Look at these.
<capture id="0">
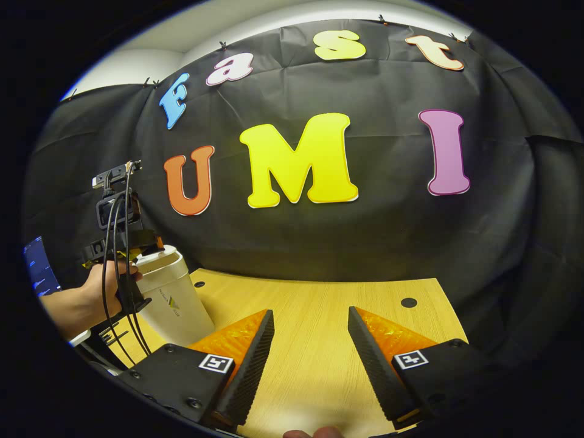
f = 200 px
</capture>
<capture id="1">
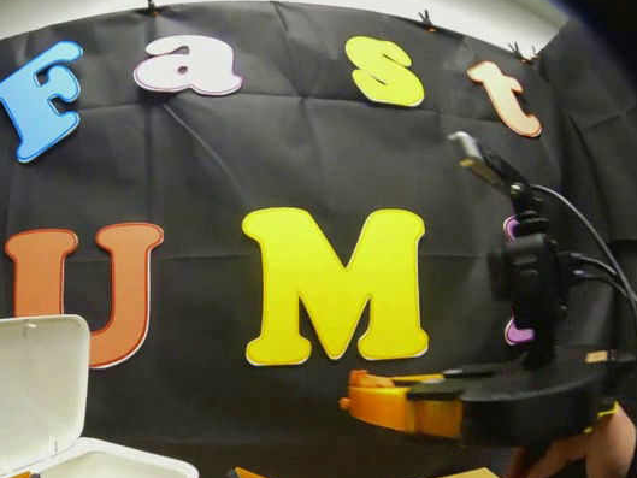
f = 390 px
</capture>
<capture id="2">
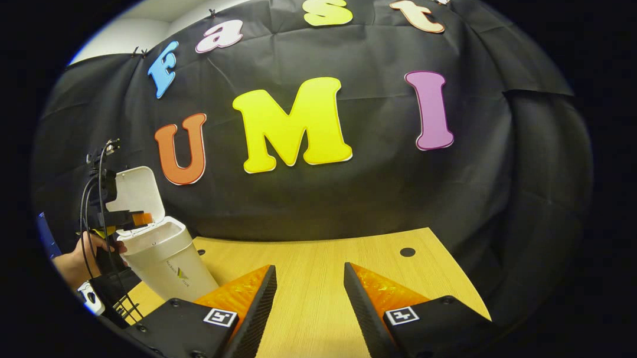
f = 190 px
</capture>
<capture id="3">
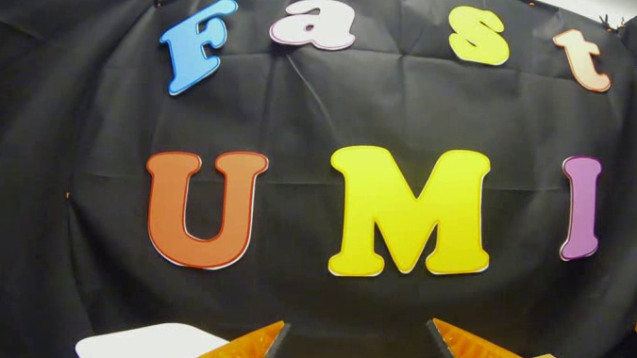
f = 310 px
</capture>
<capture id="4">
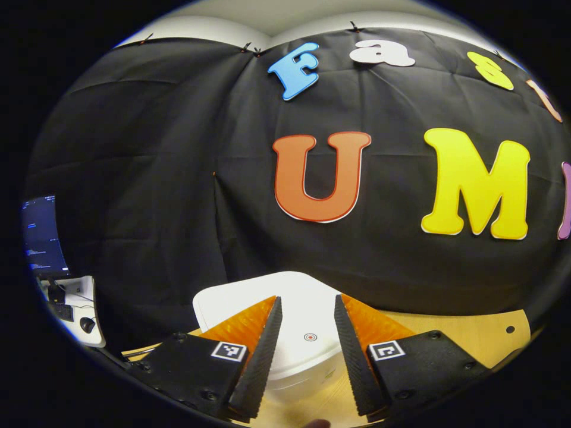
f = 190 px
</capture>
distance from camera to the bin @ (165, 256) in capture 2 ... 11.4 inches
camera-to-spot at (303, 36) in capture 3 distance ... 28.8 inches
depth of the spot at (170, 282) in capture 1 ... 24.0 inches
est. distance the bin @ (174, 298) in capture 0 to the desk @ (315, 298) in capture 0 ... 17.8 inches
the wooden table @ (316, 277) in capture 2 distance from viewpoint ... 20.2 inches
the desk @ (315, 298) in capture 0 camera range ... 24.2 inches
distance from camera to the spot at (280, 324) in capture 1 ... 24.9 inches
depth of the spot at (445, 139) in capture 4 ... 11.9 inches
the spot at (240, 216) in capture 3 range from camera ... 24.3 inches
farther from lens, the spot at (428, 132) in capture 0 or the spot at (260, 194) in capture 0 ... the spot at (260, 194) in capture 0
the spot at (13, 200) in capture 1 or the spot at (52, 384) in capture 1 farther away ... the spot at (13, 200) in capture 1
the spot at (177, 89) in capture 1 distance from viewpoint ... 28.9 inches
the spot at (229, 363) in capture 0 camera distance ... 2.6 inches
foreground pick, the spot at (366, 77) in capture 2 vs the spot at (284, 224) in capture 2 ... the spot at (366, 77) in capture 2
